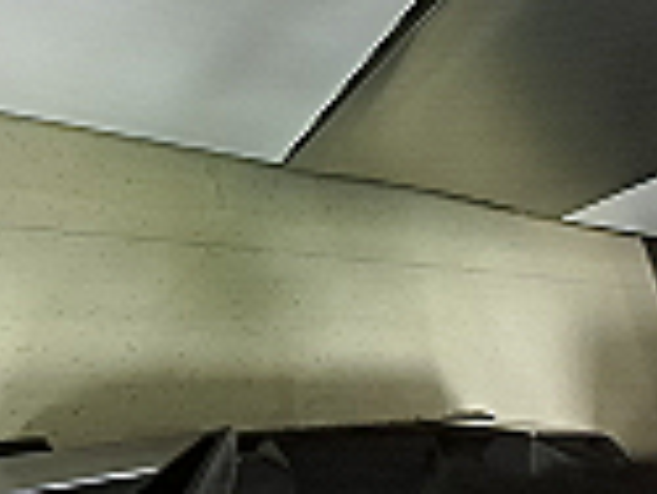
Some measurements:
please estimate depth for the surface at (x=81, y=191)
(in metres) about 0.63 metres
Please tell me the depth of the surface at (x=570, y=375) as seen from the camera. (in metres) about 1.00 metres
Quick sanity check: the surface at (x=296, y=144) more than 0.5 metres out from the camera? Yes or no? yes
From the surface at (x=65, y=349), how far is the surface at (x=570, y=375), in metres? about 0.93 metres
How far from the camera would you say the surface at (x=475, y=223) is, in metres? about 1.02 metres
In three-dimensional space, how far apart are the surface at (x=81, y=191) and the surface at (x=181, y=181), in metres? about 0.14 metres
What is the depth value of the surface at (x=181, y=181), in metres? about 0.71 metres
